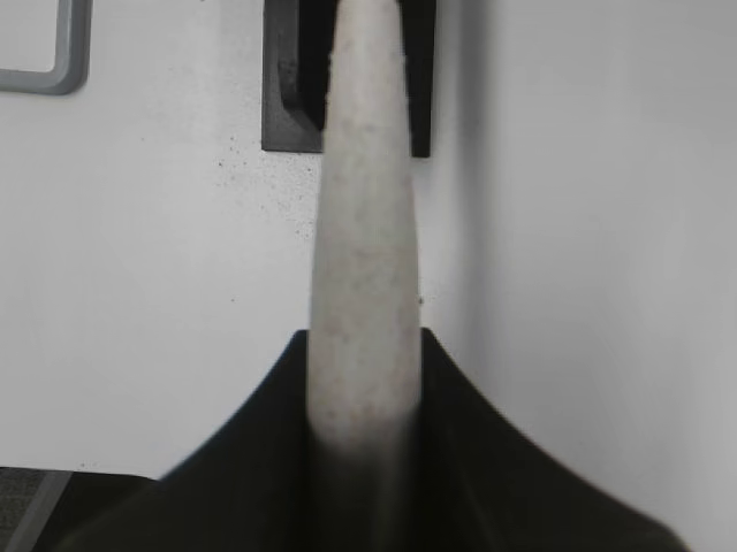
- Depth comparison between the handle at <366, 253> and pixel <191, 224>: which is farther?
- pixel <191, 224>
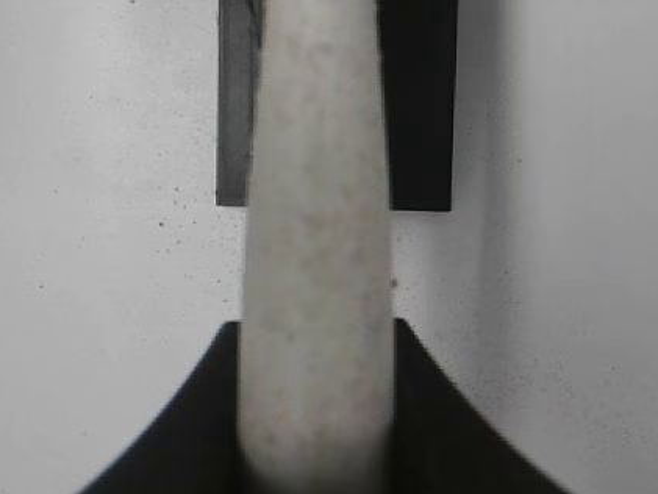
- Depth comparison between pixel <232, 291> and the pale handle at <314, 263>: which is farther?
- pixel <232, 291>
